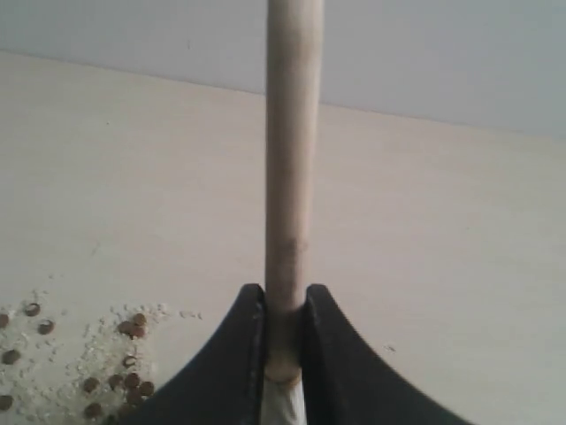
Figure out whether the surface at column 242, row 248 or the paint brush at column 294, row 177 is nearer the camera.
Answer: The paint brush at column 294, row 177.
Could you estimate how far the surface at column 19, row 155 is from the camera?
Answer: 14.7 inches.
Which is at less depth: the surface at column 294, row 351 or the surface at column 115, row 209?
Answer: The surface at column 294, row 351.
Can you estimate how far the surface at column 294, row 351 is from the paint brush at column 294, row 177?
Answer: 1.8 inches.
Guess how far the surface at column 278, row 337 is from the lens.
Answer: 4.0 inches.
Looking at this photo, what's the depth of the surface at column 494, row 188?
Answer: 16.5 inches.
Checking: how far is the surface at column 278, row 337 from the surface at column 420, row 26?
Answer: 16.9 inches.
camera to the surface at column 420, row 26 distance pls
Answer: 17.7 inches.
